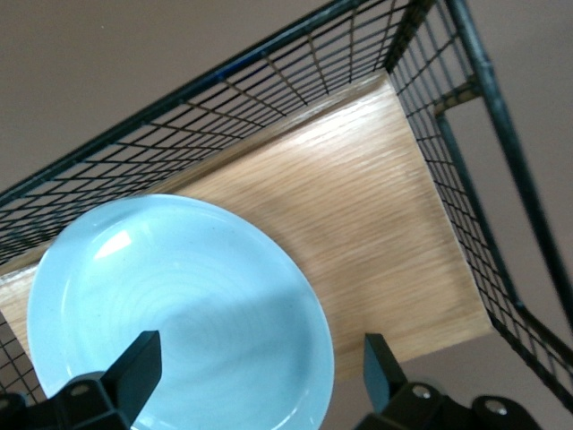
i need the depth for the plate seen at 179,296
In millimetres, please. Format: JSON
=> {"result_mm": 204}
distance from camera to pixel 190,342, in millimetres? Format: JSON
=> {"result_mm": 209}
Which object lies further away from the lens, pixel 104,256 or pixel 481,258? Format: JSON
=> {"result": "pixel 104,256"}
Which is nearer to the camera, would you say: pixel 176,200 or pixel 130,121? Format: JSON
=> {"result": "pixel 130,121"}
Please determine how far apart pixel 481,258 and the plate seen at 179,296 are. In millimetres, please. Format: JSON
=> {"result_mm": 165}
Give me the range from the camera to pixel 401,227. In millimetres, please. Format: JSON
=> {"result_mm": 186}
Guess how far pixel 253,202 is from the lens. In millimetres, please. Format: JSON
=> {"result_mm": 195}
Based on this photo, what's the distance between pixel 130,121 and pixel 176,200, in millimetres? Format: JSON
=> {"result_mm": 89}
